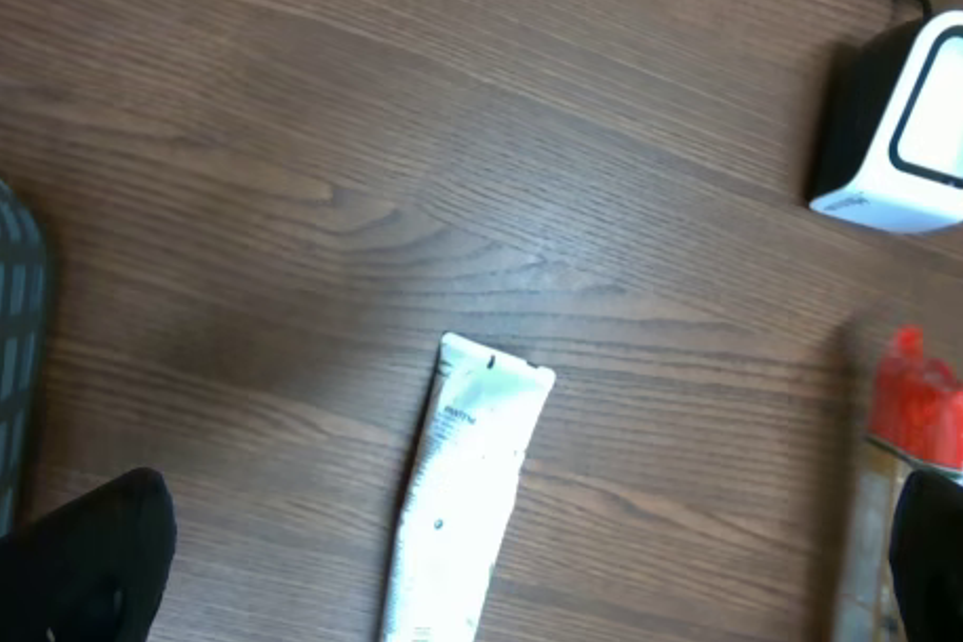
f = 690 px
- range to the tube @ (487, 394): 391 millimeters
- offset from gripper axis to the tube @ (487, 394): 20 millimeters left / 165 millimeters down
